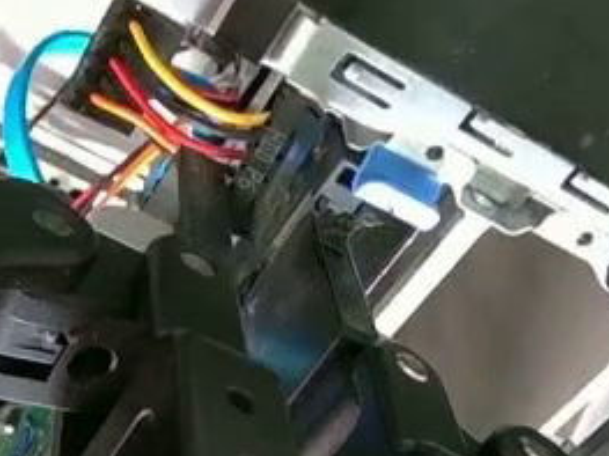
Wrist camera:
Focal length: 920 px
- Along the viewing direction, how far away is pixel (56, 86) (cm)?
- ~33.1 cm
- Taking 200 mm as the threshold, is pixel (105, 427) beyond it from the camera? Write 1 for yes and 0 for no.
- 0
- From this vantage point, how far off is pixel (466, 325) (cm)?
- ~29.6 cm
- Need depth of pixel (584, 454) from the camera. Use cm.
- ~19.8 cm
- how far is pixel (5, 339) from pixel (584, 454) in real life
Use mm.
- ~137 mm
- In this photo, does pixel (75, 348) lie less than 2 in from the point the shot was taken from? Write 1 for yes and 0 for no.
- 0
